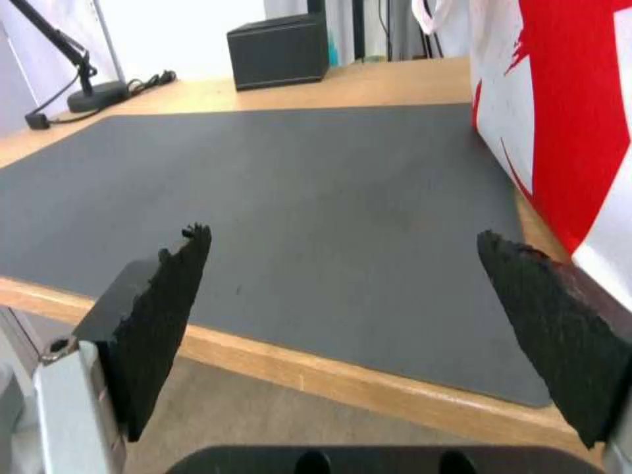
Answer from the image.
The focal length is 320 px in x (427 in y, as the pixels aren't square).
Is the bag at (565, 111) in excess of 30 centimetres from the lens? Write 1 for yes and 0 for no.
0
The black tissue box at (280, 50) — depth? Reply in plain English.
67.8 centimetres, roughly.
how far away is the spot at pixel (232, 388) from the camera in this shot
Reply in plain English.
Looks like 113.3 centimetres.
In terms of distance to the camera, which is greater: the dark mat at (296, 190) or the spot at pixel (69, 43)? Reply in plain English.
The spot at pixel (69, 43) is deeper.
closest to cam between the spot at pixel (124, 199) and the spot at pixel (66, 114)? Reply in plain English.
It looks like the spot at pixel (124, 199) is nearer.
Looking at this photo, what's the depth of the spot at pixel (381, 181)? Reply in plain English.
Maybe 34.8 centimetres.
Find out if the spot at pixel (219, 387) is farther than 190 centimetres from the camera
Write 1 for yes and 0 for no.
0
What's the distance to the spot at pixel (380, 357) from the camera position? Reply in plain English.
It's 19.8 centimetres away.
